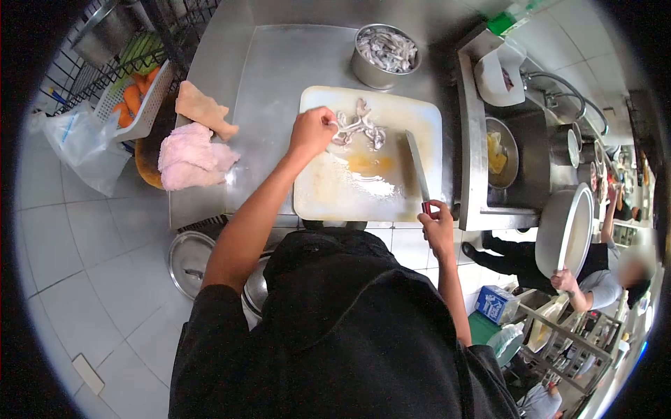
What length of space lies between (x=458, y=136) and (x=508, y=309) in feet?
5.347

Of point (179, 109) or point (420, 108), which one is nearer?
point (179, 109)

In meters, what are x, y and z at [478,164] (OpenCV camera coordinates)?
(0.384, -0.137, 0.502)

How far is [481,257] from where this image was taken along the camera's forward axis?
1387 millimetres

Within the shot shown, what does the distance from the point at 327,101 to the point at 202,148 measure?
333mm

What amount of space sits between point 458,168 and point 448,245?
0.308m

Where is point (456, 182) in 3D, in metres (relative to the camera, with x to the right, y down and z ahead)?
(0.350, -0.095, 0.584)

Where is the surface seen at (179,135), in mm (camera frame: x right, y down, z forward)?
(-248, -118, 242)

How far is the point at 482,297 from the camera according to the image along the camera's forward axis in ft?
4.987

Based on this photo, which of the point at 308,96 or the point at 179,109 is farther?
the point at 308,96

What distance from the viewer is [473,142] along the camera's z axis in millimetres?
488

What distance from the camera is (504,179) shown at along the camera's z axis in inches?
32.09

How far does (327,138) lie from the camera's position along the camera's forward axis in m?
0.364

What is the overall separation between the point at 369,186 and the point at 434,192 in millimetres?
192

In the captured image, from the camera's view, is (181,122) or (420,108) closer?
(181,122)

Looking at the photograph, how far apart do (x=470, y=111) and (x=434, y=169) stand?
0.686 ft

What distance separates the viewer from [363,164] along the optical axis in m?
0.524

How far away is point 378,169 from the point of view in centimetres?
53.1

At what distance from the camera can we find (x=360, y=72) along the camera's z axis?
0.509 m

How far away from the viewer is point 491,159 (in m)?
0.770

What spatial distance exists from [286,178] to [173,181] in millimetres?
186
